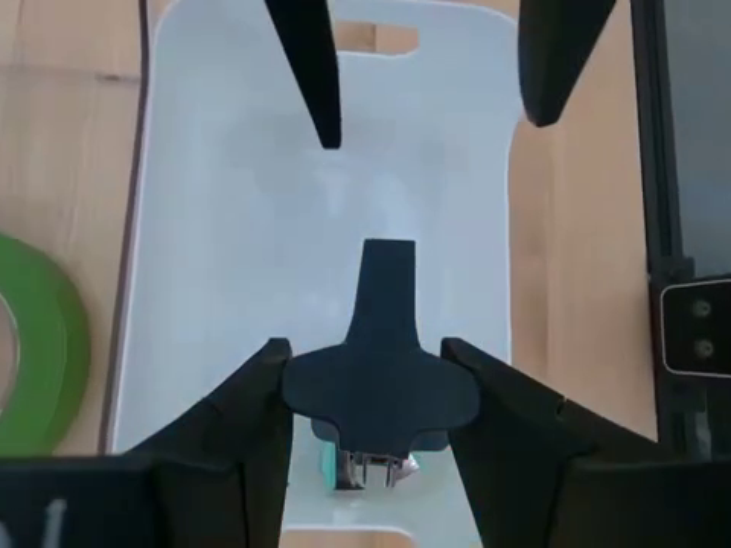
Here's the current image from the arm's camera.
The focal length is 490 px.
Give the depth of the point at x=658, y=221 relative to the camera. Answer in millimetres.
approximately 272 millimetres
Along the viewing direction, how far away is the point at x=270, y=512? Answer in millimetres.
approximately 74 millimetres
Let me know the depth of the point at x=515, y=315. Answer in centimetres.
approximately 24.8 centimetres
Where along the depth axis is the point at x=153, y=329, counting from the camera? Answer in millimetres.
approximately 214 millimetres
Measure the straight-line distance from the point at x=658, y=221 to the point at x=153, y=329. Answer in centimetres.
approximately 26.2 centimetres
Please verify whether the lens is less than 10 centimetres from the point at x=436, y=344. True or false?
false
